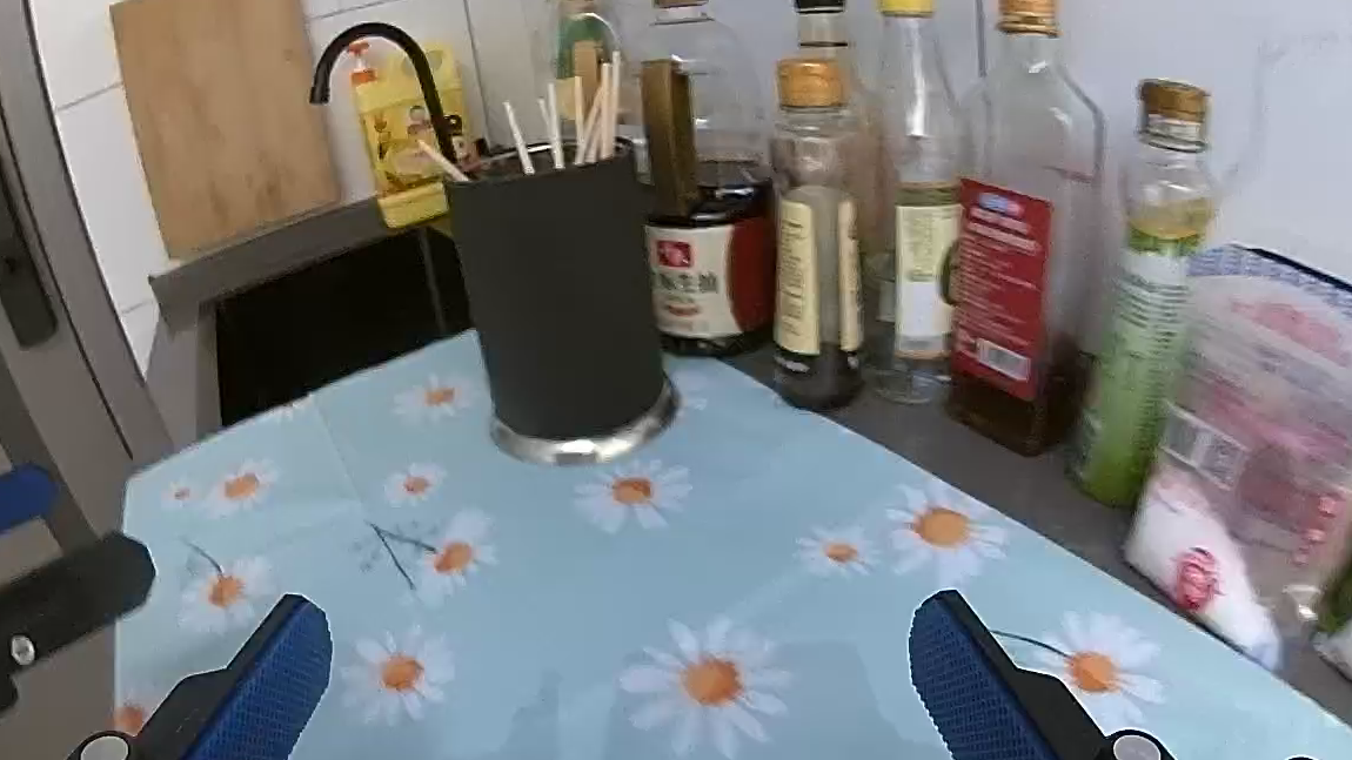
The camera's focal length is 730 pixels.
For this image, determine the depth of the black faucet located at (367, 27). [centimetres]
70.7 centimetres
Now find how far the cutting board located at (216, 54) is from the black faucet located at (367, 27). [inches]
9.2 inches
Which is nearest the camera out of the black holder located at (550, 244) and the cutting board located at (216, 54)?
The black holder
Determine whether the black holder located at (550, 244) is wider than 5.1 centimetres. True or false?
True
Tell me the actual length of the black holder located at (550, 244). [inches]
7.4 inches
